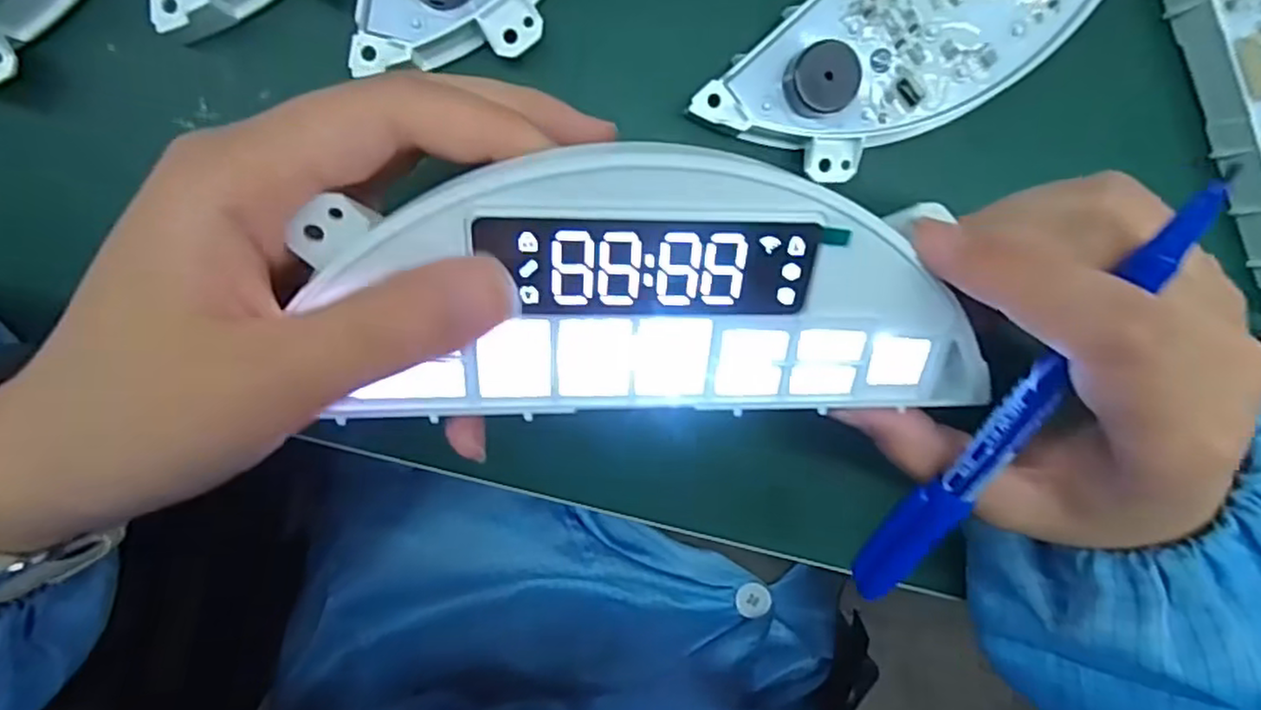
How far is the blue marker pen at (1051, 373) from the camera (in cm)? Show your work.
Edges: (1233, 177), (856, 589)
Actual size across the line of sight ≈ 13.8 cm
Apparent size = √((1233 − 856)² + (589 − 177)²) = 558 px
Focal length ≈ 680 px
Distance from the camera = focal length × actual size / apparent size = 680 × 13.8 / 558 = 16.8 cm
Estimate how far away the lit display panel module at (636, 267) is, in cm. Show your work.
Edges: (287, 307), (950, 289)
Actual size across the line of sight ≈ 15.4 cm
Apparent size = √((950 − 287)² + (307 − 289)²) = 663 px
Distance from the camera = focal length × actual size / apparent size = 680 × 15.4 / 663 = 15.8 cm
